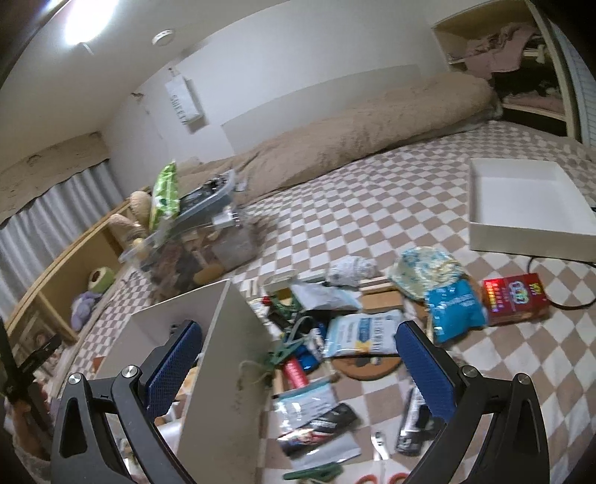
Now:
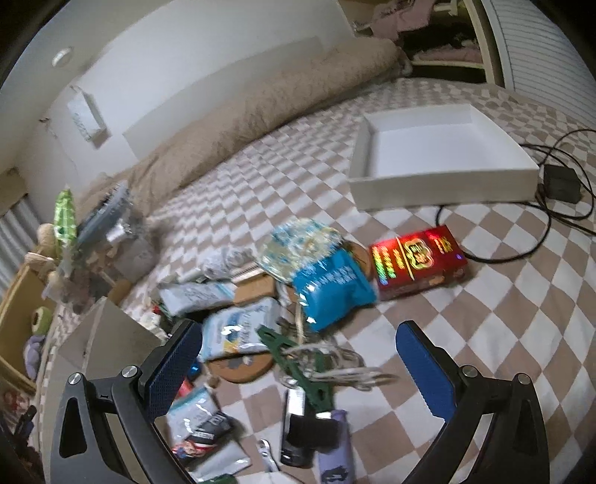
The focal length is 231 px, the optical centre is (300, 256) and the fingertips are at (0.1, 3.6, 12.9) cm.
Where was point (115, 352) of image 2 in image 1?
[233, 333]
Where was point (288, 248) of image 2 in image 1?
[415, 270]
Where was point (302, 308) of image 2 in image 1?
[433, 322]
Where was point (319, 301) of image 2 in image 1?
[448, 318]
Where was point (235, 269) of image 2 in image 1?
[363, 279]
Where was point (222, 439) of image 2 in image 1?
[341, 429]
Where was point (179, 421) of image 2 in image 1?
[290, 410]
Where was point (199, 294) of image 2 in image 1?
[327, 295]
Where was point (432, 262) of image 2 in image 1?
[527, 300]
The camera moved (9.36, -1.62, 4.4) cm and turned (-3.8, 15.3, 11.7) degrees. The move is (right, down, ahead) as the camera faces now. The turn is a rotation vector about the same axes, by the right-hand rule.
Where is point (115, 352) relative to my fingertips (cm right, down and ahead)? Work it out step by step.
Same point in image 1: (233, 333)
Lens distortion: too large to triangulate
Depth by eye ~ 18.7 cm
Right of the camera ~ -21.6 cm
Down from the camera ~ 11.3 cm
Offset = (right, down, depth) - fingertips = (-21.6, 11.3, 18.7) - (0.1, 3.6, 12.9) = (-21.7, 7.7, 5.8) cm
Between the fingers? no
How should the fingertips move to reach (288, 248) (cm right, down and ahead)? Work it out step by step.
Same point in image 1: (415, 270)
Lens distortion: too large to triangulate
Depth by eye ~ 28.7 cm
Right of the camera = (x - centre x) * depth / focal length = (288 - 300) * 28.7 / 231 = -1.5 cm
Down from the camera = (y - centre y) * depth / focal length = (248 - 256) * 28.7 / 231 = -1.0 cm
Offset = (right, down, depth) - fingertips = (-1.5, -1.0, 28.7) - (0.1, 3.6, 12.9) = (-1.6, -4.6, 15.8) cm
Between the fingers? no
